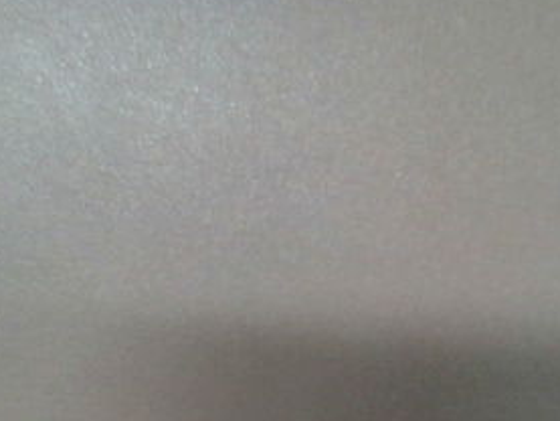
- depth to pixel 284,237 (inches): 6.0
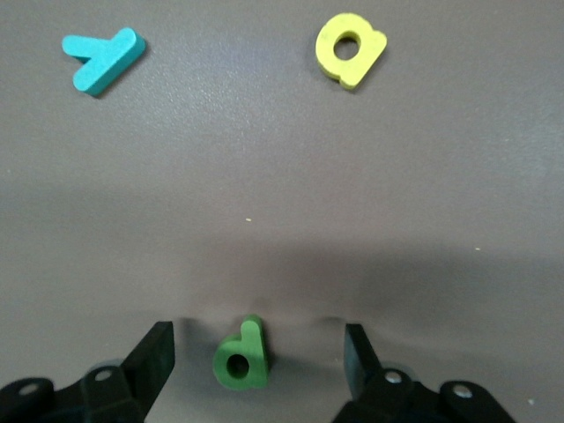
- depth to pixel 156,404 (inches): 6.5
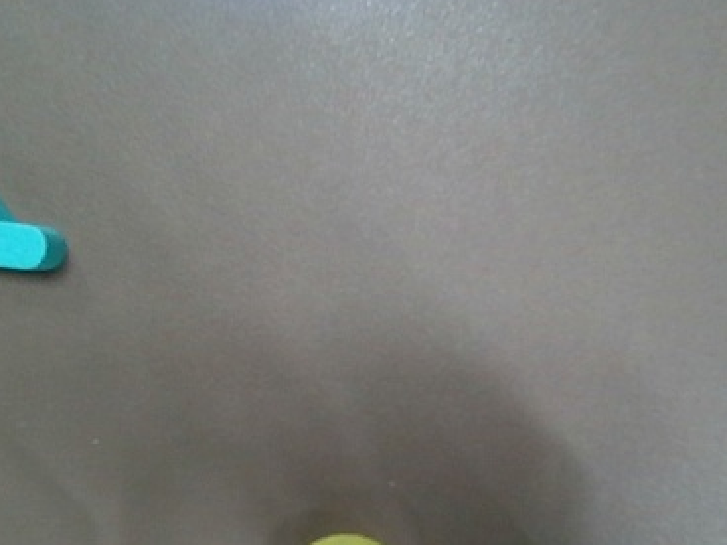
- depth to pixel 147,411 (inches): 6.0
